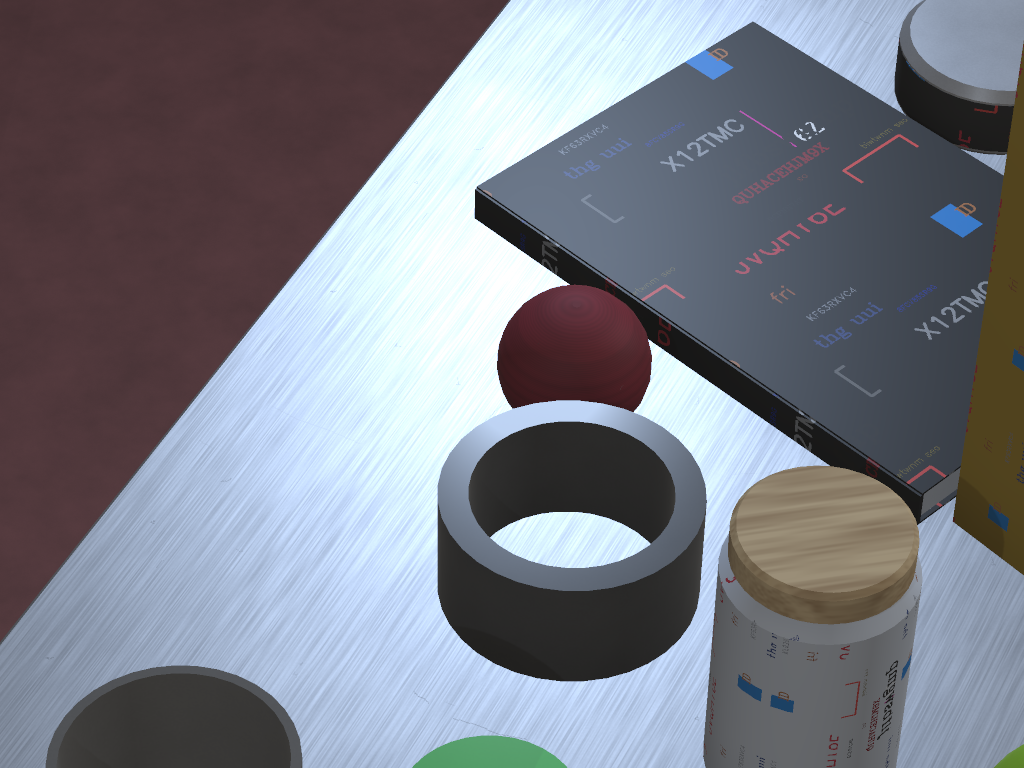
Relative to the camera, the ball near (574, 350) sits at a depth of 1.30 m.
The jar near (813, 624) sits 1.13 m from the camera.
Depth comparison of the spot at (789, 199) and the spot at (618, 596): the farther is the spot at (789, 199).
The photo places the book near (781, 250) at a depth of 1.40 m.
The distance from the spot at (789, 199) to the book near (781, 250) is 0.03 m.
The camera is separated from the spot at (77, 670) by 1.25 m.
